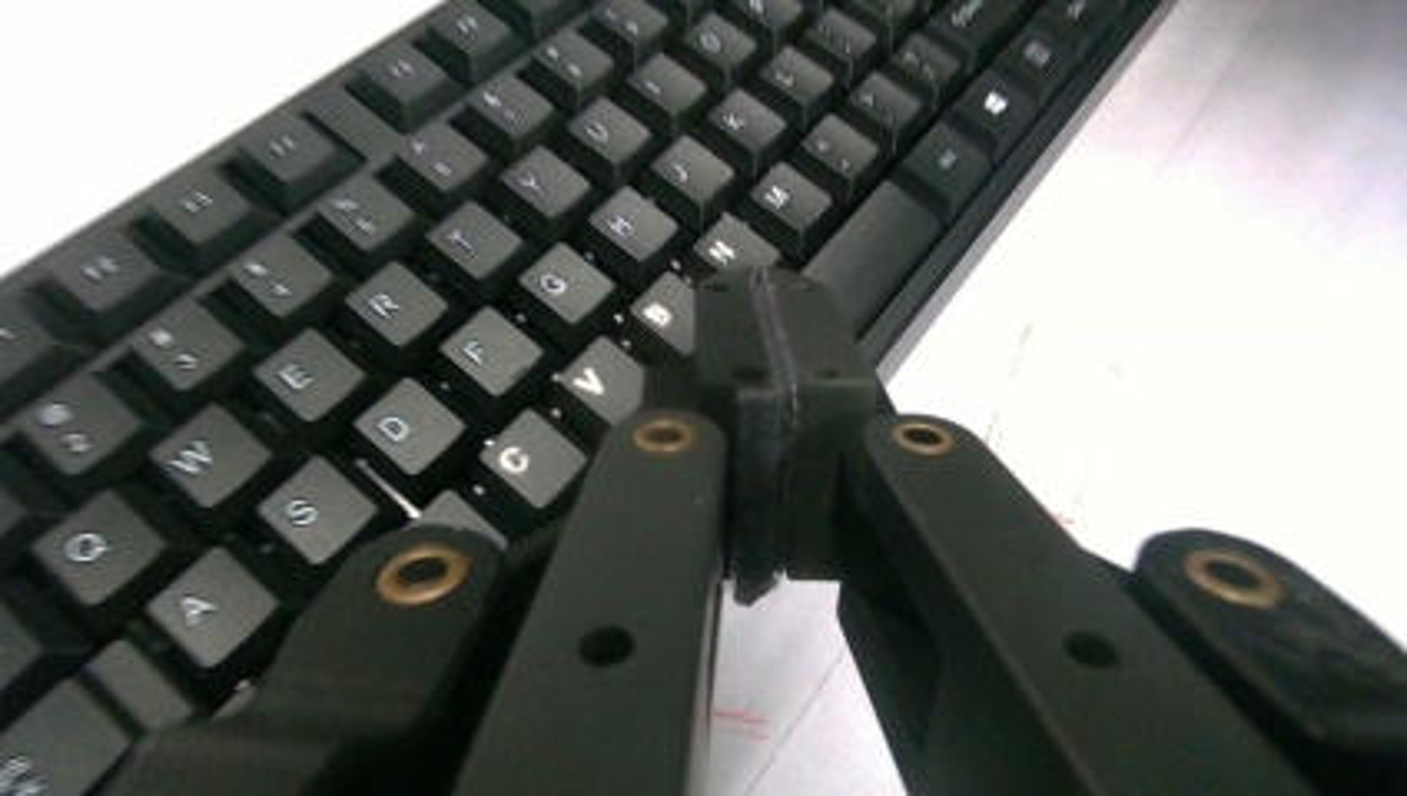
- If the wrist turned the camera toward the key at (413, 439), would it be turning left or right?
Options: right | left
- left
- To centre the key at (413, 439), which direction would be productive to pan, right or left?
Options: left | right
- left
